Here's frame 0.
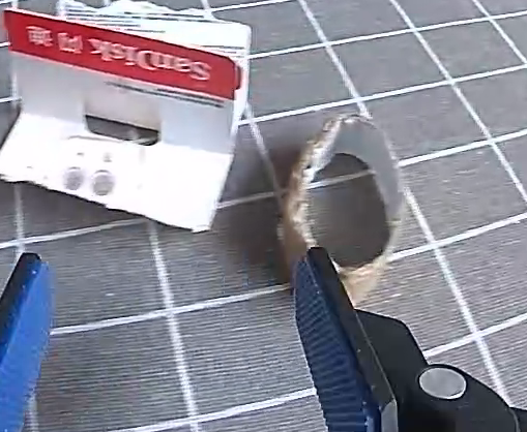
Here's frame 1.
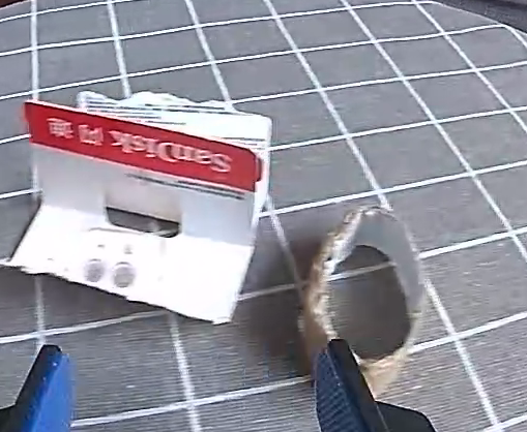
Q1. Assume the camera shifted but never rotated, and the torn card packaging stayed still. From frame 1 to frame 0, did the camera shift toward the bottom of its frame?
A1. yes

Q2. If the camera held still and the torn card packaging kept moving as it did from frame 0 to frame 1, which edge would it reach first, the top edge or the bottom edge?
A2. the bottom edge

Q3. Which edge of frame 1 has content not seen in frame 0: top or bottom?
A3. top

